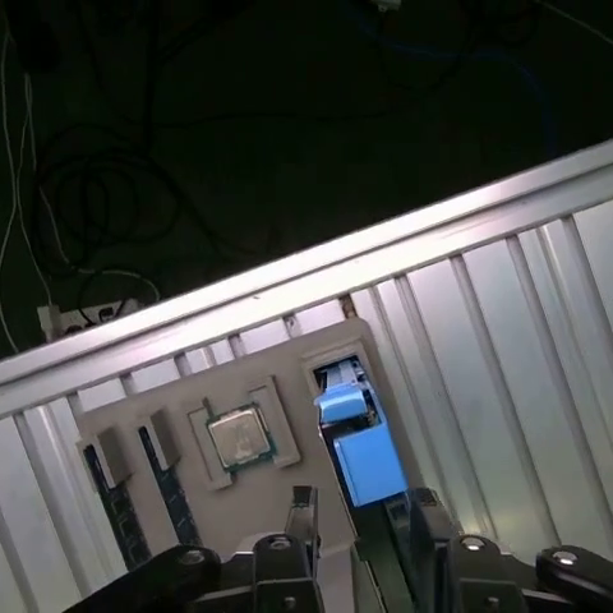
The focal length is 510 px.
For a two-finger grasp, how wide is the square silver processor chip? Approx. 3.4 cm
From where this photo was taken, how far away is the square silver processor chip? Approx. 32.4 cm
